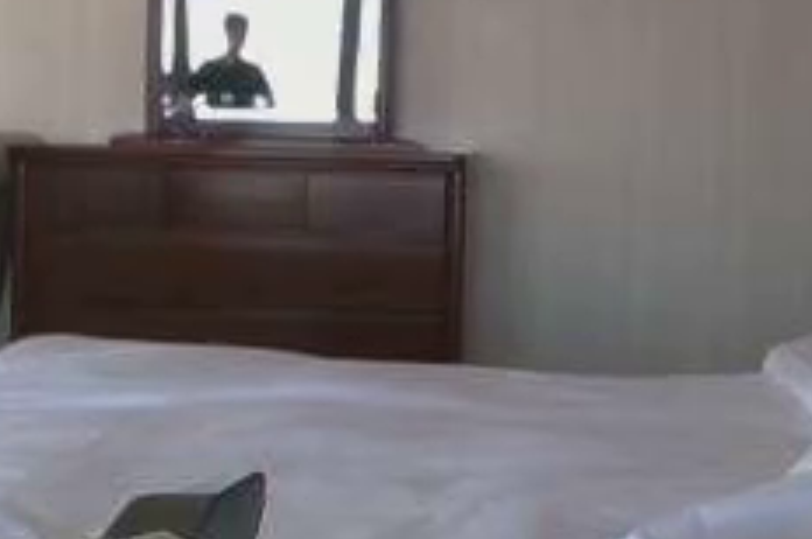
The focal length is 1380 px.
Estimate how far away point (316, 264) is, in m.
3.443
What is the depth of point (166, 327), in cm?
345.5
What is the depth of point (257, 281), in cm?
344.6
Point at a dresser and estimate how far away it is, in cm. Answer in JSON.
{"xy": [215, 243], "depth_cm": 344.7}
